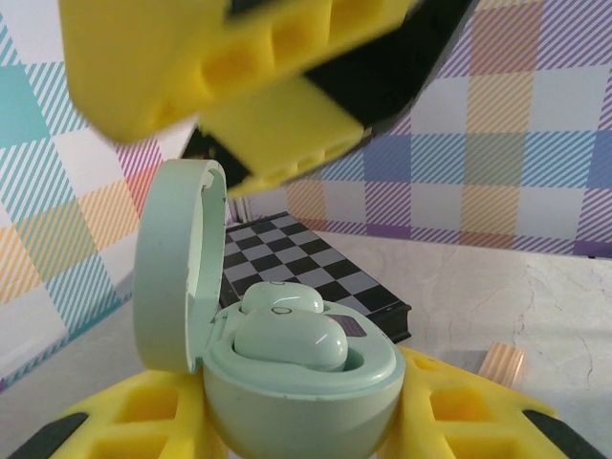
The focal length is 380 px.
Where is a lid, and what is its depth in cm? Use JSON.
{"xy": [182, 233], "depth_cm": 5.3}
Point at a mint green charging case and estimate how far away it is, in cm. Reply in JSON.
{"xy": [274, 410], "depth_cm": 5.6}
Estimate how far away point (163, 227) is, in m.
0.054
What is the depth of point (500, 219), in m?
0.643
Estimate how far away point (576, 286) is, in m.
0.478
